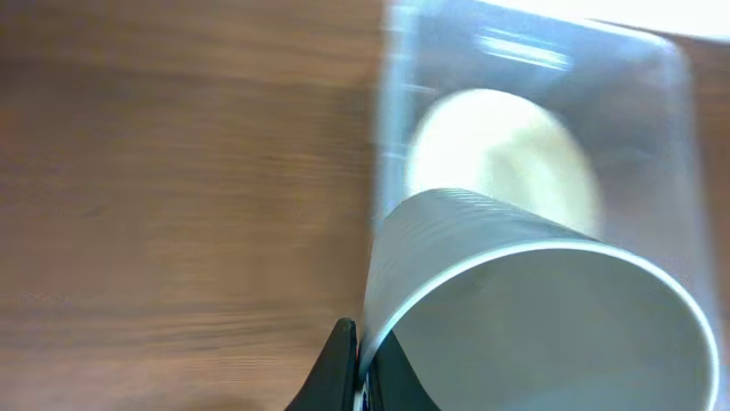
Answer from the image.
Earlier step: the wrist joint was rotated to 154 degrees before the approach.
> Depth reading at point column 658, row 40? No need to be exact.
Roughly 34 centimetres
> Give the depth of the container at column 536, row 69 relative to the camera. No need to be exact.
Roughly 37 centimetres
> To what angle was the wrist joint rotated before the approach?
The wrist joint was rotated to 154 degrees.
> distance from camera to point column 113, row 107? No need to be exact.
Roughly 36 centimetres
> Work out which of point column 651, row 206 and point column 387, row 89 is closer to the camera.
Point column 651, row 206
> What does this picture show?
A dark gripper is at the rim of a grey cup-like object, with a clear container behind it on a brown wooden surface.
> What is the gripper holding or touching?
A grey cup-like object
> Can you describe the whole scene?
A brown wood-grain surface fills the left side of the view, slightly out of focus. On the right is a translucent container with a pale rounded object in it. In front of that, a grey, open-ended cup-like object sits at the tips of a dark gripper.
